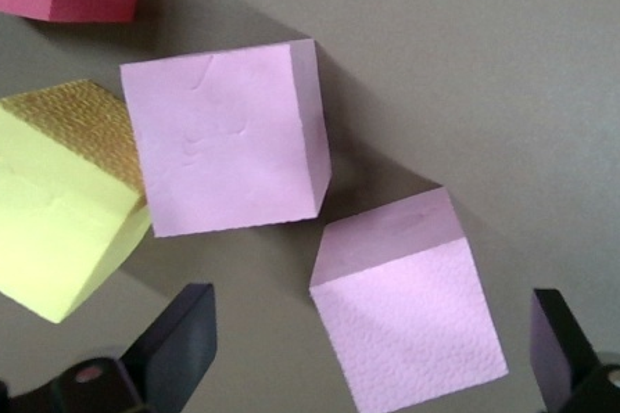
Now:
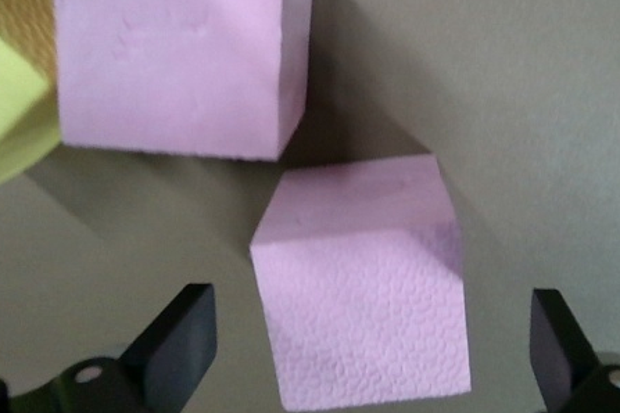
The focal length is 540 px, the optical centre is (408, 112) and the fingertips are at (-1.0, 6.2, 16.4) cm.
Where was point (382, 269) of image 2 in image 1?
[414, 286]
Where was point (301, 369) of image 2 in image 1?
[368, 380]
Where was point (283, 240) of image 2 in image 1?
[334, 279]
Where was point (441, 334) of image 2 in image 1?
[473, 330]
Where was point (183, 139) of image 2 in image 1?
[243, 216]
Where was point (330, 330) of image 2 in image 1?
[384, 344]
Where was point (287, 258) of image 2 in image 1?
[340, 292]
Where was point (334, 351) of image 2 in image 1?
[391, 360]
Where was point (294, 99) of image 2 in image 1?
[321, 167]
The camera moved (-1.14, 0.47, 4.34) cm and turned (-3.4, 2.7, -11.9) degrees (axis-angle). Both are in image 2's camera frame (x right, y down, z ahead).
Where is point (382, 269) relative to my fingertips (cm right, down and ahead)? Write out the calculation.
Match in image 1: (414, 286)
Lens distortion: small
Without the rotation = (414, 286) rotated by (3.4, -2.7, 11.9) degrees = (357, 247)
Disparity in x = 357 − 382 = -25 px
Pixels from centre = 357 − 408 = -51 px
Depth = (focal length × move right − pixels from centre × move ahead) ÷ disparity = (540 × (-1.14) − (-51) × 4.34) ÷ (-25) = (-615.6 − (-221.34)) ÷ (-25) = -394.26 ÷ (-25) = 15.8 cm
Right of the camera = (x − centre x) × depth ÷ focal length = (382 − 408) × 15.8 ÷ 540 = -0.8 cm
Down from the camera = (y − centre y) × depth ÷ focal length = (269 − 112) × 15.8 ÷ 540 = 4.6 cm
From the fingertips = (right, down, depth) − fingertips = (-0.8, 4.6, 15.8) − (-1.0, 6.2, 16.4) = (0.2, -1.6, -0.6) cm
Is that point where the fingertips would close? maybe
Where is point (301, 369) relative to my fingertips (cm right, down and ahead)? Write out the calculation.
Match in image 1: (368, 380)
Lens distortion: small
Without the rotation = (368, 380) rotated by (3.4, -2.7, 11.9) degrees = (294, 327)
Disparity in y = 327 − 369 = -42 px
Pixels from centre = 327 − 112 = 215 px
Depth = (focal length × move down − pixels from centre × move ahead) ÷ disparity = (540 × 0.47 − 215 × 4.34) ÷ (-42) = (253.8 − 933.1) ÷ (-42) = -679.3 ÷ (-42) = 16.2 cm
Right of the camera = (x − centre x) × depth ÷ focal length = (301 − 408) × 16.2 ÷ 540 = -3.2 cm
Down from the camera = (y − centre y) × depth ÷ focal length = (369 − 112) × 16.2 ÷ 540 = 7.7 cm
From the fingertips = (right, down, depth) − fingertips = (-3.2, 7.7, 16.2) − (-1.0, 6.2, 16.4) = (-2.2, 1.5, -0.2) cm
Is that point where the fingertips would close? maybe
